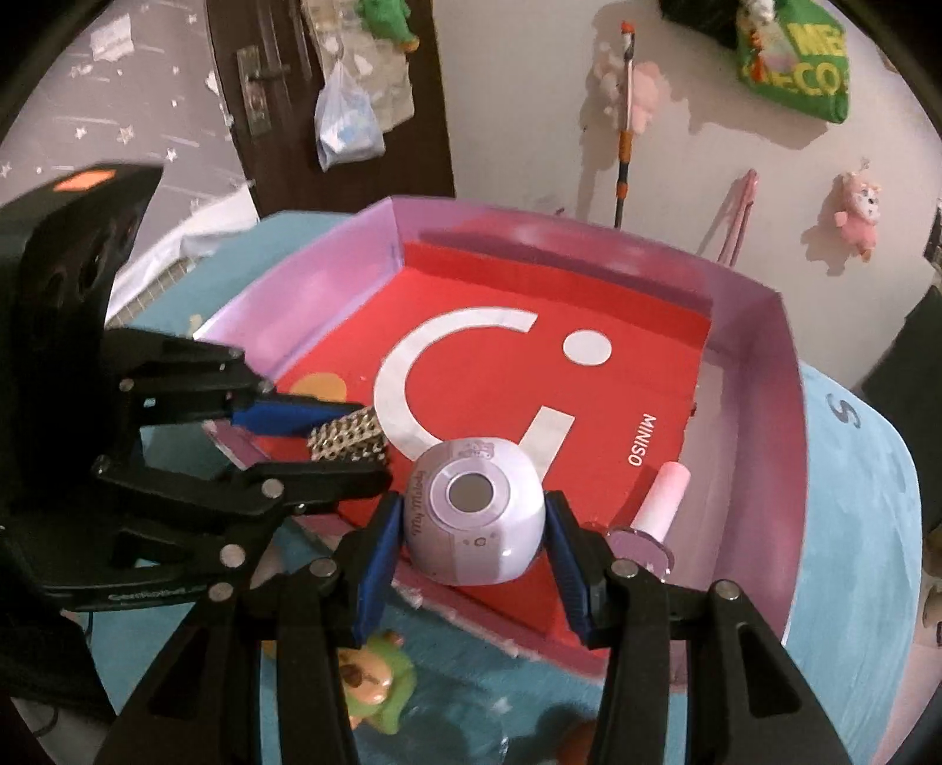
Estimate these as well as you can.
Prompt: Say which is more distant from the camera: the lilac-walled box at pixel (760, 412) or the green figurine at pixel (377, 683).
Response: lilac-walled box

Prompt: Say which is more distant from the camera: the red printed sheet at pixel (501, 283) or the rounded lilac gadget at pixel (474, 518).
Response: red printed sheet

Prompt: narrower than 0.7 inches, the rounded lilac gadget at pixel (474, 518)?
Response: No.

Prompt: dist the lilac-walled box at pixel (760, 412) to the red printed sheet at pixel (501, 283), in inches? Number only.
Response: 7.9

